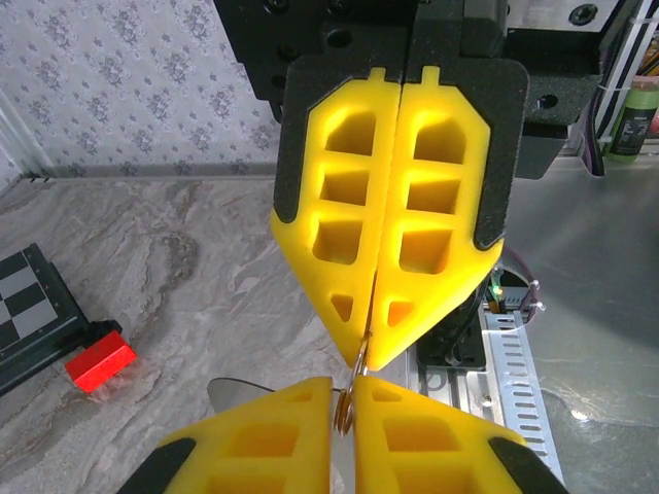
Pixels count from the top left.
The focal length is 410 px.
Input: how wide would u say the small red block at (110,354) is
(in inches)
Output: 1.5
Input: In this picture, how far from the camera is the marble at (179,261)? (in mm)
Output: 565
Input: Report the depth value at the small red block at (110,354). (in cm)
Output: 43.2
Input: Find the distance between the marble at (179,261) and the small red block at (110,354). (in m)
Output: 0.165
